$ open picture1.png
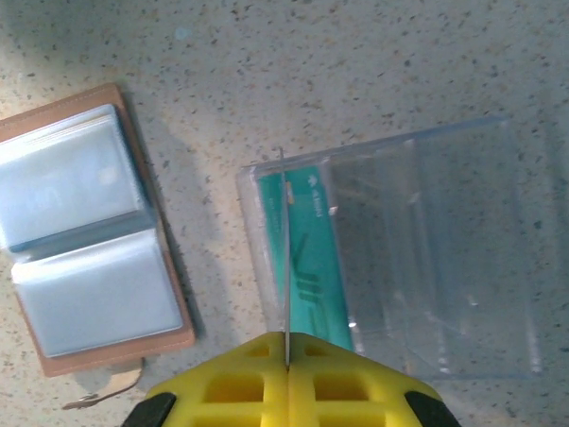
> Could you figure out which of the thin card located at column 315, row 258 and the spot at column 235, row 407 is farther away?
Looks like the thin card located at column 315, row 258.
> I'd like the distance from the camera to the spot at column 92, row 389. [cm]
Looks like 23.7 cm.
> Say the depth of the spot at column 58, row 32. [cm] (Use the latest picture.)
Close to 21.1 cm.
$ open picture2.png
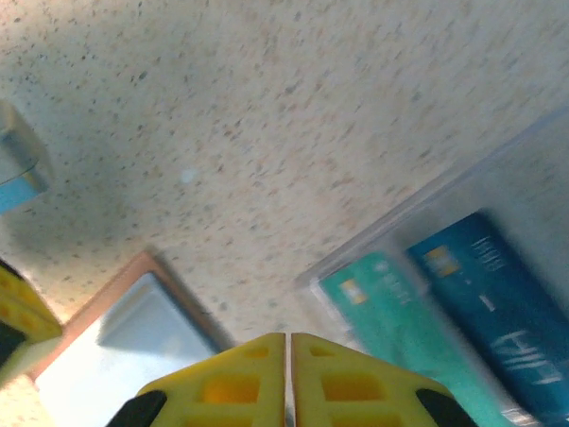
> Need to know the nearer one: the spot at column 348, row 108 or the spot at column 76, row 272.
The spot at column 348, row 108 is nearer the lens.
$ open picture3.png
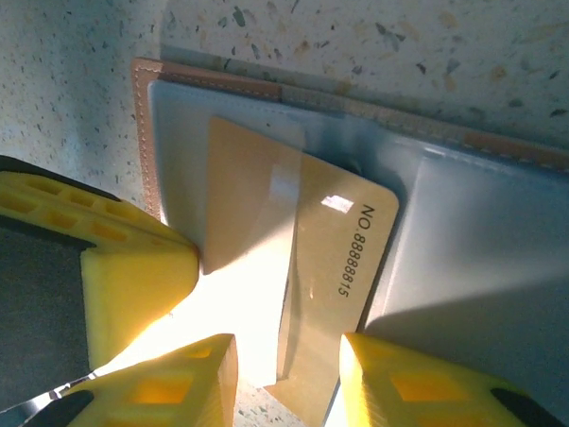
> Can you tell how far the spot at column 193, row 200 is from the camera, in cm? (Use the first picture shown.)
Depth: 21.5 cm.
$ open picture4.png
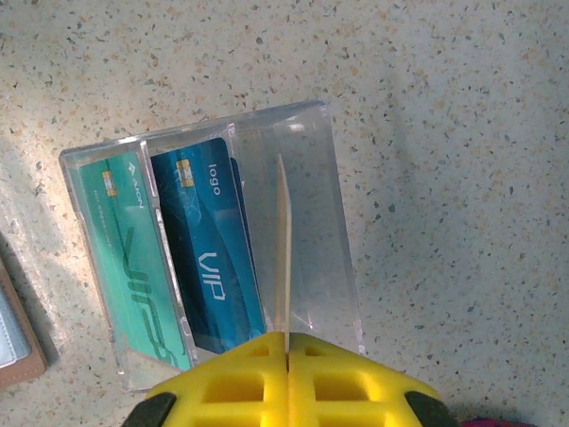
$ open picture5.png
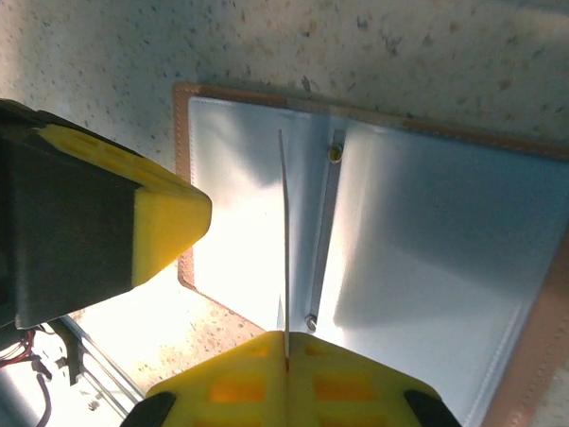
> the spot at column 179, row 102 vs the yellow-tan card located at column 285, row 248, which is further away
The more distant is the spot at column 179, row 102.
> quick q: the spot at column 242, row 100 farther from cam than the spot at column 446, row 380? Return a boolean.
true
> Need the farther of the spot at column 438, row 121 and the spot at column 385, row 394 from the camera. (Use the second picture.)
I'd go with the spot at column 438, row 121.
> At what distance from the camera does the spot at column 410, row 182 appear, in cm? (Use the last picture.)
Its depth is about 11.7 cm.
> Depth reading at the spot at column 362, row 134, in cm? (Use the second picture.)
The depth is 18.3 cm.
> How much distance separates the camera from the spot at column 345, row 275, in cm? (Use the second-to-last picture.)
Its depth is about 20.3 cm.
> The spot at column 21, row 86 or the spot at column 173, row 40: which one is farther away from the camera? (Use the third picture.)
The spot at column 21, row 86 is the farther one.
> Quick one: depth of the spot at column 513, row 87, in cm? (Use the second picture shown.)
17.0 cm.
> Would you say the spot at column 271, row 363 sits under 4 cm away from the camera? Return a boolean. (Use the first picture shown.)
false
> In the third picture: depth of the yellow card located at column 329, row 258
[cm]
9.1 cm.
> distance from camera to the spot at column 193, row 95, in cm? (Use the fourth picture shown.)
18.2 cm.
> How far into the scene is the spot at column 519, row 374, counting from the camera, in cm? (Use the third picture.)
Around 7.4 cm.
